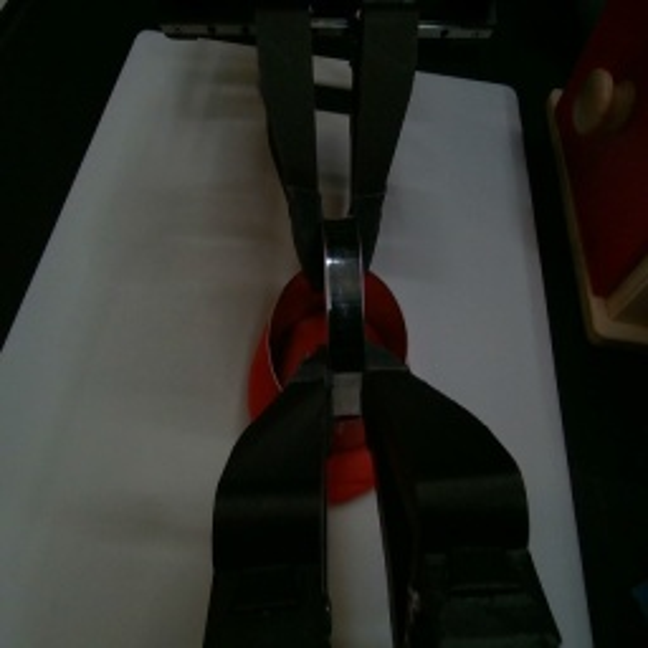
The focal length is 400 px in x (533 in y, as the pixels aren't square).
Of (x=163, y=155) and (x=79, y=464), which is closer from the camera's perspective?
(x=79, y=464)

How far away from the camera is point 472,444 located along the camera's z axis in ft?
0.265

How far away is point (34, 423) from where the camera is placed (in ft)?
0.568

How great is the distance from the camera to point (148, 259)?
0.688 feet

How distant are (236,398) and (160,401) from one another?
1.35 inches

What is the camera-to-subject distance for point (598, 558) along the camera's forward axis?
6.63 inches

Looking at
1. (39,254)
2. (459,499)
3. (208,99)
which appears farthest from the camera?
(208,99)

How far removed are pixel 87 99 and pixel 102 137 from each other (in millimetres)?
33

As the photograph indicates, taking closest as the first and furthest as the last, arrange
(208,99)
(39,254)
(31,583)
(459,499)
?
(459,499), (31,583), (39,254), (208,99)

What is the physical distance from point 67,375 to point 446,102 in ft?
0.848

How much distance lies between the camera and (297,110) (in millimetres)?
152

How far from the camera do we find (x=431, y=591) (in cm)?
7.0

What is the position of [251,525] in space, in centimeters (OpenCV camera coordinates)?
(-1.2, 2.7, 7.0)

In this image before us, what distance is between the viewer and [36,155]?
9.29 inches

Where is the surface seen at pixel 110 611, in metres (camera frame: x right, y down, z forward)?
(-0.079, 0.080, 0.147)

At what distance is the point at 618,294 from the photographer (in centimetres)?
20.7

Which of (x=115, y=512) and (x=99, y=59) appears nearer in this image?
(x=115, y=512)

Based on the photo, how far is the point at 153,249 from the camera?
0.212 metres

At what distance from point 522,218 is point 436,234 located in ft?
0.180

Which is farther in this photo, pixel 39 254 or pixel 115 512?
pixel 39 254

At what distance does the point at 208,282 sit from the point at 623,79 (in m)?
0.236

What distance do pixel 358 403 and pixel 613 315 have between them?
0.551ft

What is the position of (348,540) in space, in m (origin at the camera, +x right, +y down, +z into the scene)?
(0.011, 0.065, 0.160)
